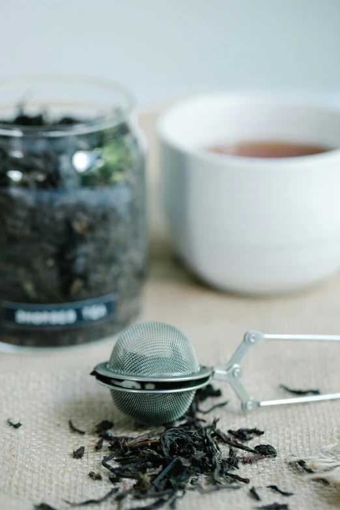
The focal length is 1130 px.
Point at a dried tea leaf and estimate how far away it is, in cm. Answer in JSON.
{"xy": [299, 391], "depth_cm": 54.4}
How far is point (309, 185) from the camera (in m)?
0.597
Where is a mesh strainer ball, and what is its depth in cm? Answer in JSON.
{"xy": [153, 373], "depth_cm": 49.3}
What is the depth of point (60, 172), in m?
0.550
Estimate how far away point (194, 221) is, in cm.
61.9
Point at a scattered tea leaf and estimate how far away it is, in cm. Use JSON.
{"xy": [94, 501], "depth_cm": 45.9}
